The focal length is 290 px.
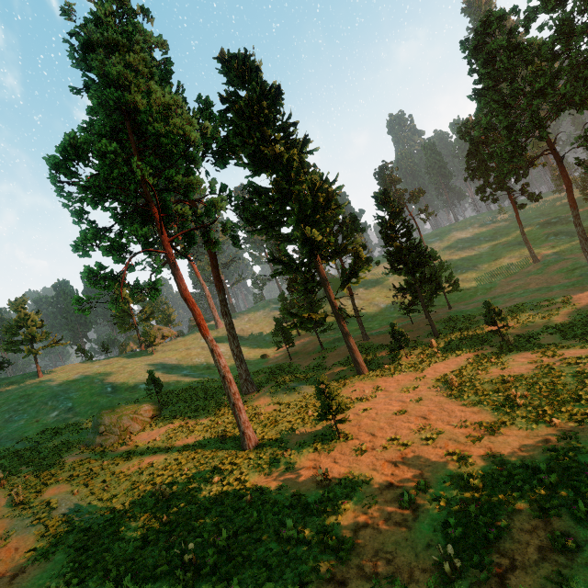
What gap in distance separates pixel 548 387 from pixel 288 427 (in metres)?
14.6

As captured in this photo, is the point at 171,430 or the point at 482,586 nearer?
the point at 482,586

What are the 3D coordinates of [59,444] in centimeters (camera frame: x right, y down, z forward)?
(-2060, 1318, 2580)

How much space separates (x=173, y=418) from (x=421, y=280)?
2800 centimetres

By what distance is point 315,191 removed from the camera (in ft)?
79.9

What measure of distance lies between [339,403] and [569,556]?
10178 millimetres

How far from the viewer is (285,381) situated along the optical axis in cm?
3014

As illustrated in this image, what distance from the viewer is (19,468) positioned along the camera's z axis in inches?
787

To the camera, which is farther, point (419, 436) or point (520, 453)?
point (419, 436)

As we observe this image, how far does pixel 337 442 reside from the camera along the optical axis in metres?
16.1

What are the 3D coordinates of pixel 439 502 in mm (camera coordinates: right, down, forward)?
(5034, 7194, 10164)

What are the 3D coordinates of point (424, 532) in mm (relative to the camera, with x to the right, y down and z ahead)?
(4080, 7482, 9227)

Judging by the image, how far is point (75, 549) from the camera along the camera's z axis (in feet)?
37.4

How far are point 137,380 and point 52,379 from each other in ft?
46.4

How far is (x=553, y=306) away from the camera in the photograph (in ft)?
92.2

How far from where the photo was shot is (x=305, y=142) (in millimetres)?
25984

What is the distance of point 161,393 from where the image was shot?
3397 cm

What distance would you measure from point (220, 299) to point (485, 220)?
7265 centimetres

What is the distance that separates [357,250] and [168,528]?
2428cm

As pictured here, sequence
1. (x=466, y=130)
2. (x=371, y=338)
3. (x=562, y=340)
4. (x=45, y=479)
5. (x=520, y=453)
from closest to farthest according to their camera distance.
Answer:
1. (x=520, y=453)
2. (x=45, y=479)
3. (x=562, y=340)
4. (x=371, y=338)
5. (x=466, y=130)

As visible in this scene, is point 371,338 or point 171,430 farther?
point 371,338

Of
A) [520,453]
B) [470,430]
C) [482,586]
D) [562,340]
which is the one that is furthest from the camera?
[562,340]

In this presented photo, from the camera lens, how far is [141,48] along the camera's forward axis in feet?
69.2
